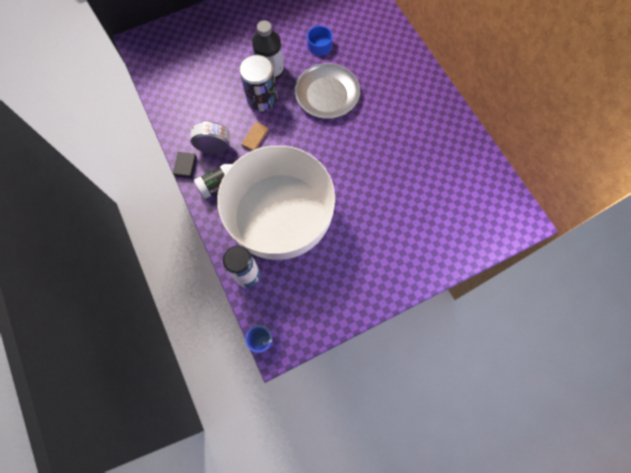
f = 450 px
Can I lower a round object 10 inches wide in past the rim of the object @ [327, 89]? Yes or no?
No
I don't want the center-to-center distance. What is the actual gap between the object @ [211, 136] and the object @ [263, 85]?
4 inches
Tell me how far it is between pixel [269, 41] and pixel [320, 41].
7 inches
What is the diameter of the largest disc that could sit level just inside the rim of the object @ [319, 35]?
2 inches
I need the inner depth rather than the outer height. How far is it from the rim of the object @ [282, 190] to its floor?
4 inches
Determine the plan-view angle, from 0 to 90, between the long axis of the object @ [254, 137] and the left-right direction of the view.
63 degrees
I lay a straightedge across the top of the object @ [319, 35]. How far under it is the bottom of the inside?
1 inch
